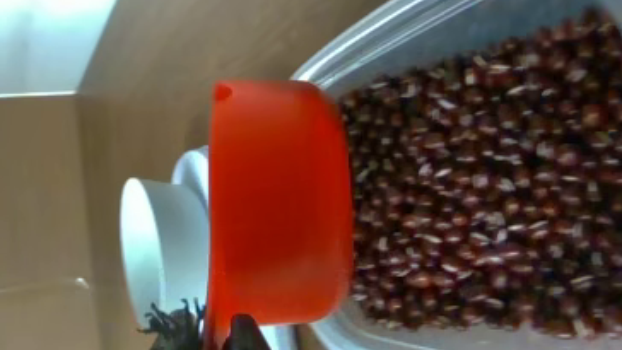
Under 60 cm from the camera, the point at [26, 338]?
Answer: No
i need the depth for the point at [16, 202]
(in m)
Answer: ~1.088 m
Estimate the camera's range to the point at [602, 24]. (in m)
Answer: ~0.165 m
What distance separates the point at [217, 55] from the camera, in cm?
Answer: ~47.8 cm
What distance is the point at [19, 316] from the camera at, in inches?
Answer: ~41.9 in
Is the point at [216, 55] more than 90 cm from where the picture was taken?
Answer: No
